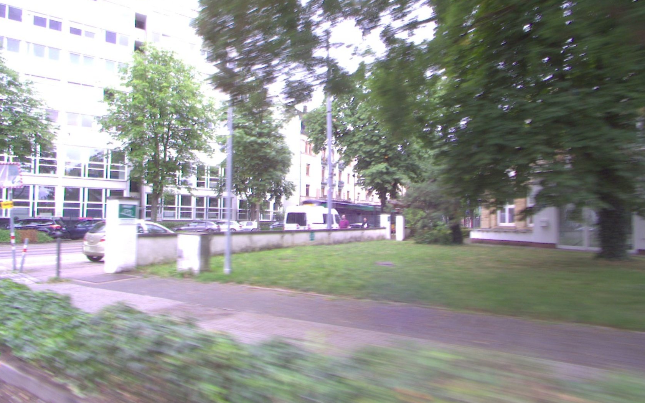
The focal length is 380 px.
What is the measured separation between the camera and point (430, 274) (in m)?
8.49

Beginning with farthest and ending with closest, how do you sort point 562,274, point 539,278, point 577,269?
point 577,269 → point 562,274 → point 539,278

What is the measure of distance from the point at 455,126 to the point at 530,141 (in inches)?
99.4

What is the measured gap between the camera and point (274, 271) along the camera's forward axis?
29.1 feet

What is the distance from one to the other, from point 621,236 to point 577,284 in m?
6.33

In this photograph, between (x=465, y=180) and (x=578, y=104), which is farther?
(x=465, y=180)

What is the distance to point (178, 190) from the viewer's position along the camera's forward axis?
146 ft

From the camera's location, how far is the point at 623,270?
9.63 meters

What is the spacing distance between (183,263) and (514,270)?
842cm

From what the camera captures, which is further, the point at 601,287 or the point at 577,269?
the point at 577,269

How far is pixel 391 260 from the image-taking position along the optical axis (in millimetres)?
12339

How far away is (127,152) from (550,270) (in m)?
35.6

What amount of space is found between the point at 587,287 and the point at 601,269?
3.60 meters

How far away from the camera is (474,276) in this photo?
27.2 feet

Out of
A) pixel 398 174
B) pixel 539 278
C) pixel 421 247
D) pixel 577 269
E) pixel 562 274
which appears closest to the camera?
pixel 539 278

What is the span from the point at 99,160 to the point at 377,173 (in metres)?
30.5

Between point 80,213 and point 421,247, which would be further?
point 80,213

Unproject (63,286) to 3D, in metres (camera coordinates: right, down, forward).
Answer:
(-5.21, 1.66, 7.72)

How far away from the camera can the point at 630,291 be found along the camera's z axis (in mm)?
6432

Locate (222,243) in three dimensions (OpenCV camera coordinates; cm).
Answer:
(-334, 135, 1272)

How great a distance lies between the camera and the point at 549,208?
28.8ft

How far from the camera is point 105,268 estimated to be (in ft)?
36.6

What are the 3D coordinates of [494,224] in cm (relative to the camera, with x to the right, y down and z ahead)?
(1098, 139, 2369)
